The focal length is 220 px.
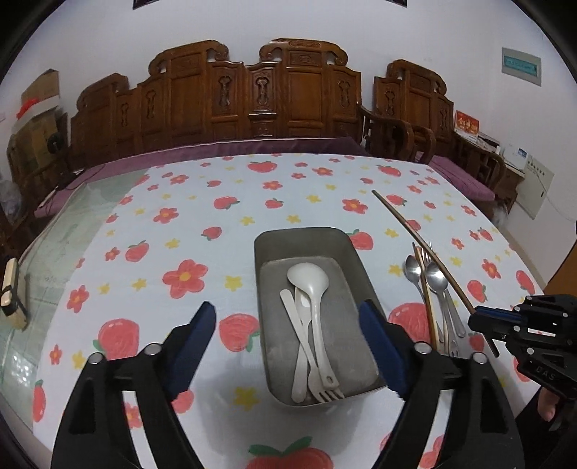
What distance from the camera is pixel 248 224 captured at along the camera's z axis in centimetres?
37.9

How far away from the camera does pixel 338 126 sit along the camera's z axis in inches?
46.02

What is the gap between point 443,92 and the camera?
1019 mm

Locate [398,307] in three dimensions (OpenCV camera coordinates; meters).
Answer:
(0.147, 0.083, 0.261)

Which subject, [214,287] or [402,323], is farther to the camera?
[214,287]

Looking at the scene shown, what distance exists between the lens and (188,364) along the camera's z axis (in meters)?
0.075

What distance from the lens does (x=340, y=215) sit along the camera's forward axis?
410mm

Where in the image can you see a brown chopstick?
(407, 227)

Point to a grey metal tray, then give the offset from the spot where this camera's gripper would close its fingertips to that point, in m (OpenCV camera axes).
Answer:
(267,249), offset (-0.028, -0.030, 0.162)

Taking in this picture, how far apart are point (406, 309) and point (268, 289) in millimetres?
187

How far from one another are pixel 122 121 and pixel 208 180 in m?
1.194

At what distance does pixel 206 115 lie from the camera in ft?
3.508

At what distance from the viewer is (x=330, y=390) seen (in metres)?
0.177

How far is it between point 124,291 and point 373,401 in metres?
0.356

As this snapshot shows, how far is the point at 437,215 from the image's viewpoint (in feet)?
1.427

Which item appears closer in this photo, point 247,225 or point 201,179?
point 247,225

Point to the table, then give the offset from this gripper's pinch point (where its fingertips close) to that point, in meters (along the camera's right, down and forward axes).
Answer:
(162, 223), offset (-0.243, -0.077, 0.250)

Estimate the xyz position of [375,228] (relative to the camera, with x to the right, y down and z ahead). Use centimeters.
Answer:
(16.0, -3.0, 38.4)

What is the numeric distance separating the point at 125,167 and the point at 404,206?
132.1 cm

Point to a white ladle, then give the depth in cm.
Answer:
(309,281), 26.2 cm

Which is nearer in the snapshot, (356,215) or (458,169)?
(356,215)
